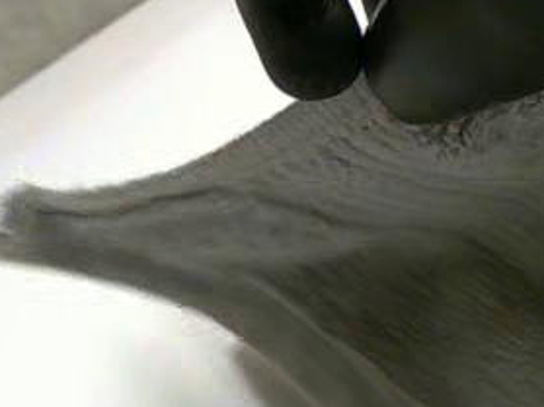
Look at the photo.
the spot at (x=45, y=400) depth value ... 32.1cm
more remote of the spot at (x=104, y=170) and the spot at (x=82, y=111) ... the spot at (x=82, y=111)
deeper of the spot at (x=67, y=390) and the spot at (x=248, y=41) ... the spot at (x=248, y=41)
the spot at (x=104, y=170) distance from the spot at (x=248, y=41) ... 14.3cm
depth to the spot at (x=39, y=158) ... 54.7cm
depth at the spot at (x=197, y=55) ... 56.6cm
